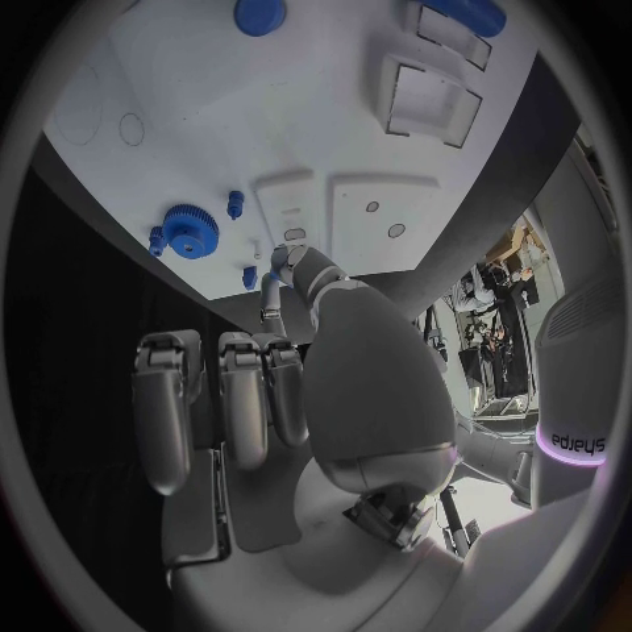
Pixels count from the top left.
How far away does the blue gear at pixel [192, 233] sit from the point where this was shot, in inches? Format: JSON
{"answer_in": 5.5}
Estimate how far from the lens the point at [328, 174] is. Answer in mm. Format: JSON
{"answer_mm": 132}
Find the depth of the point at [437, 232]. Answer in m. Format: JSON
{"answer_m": 0.200}
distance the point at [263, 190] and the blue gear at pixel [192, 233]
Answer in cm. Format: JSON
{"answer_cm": 7.5}
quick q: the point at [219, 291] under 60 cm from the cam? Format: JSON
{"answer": true}
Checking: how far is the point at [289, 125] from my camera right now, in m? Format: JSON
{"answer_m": 0.094}
